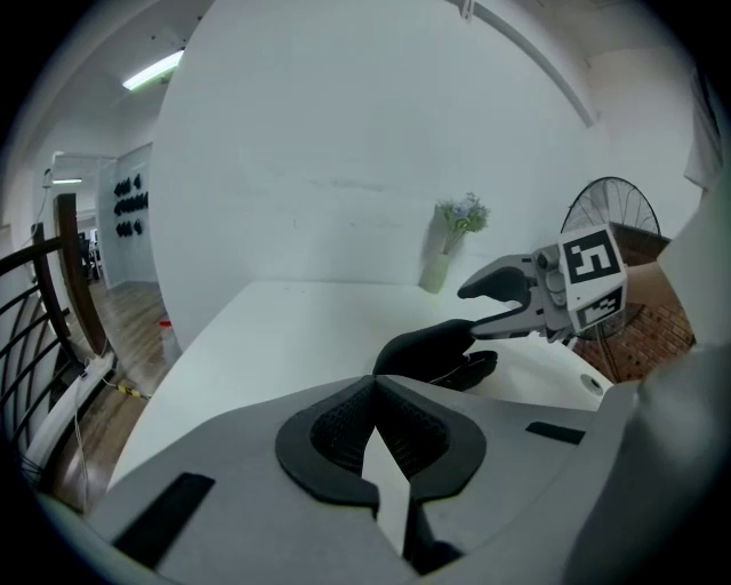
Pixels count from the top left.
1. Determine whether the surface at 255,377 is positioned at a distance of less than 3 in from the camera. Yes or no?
no
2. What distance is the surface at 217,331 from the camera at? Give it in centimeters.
24.0 cm
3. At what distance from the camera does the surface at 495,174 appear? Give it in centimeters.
46.8 cm
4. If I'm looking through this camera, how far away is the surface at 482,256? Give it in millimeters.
583 mm
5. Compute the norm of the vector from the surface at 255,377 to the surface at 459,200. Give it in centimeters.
66.9 cm
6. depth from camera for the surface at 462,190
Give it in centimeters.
47.5 cm
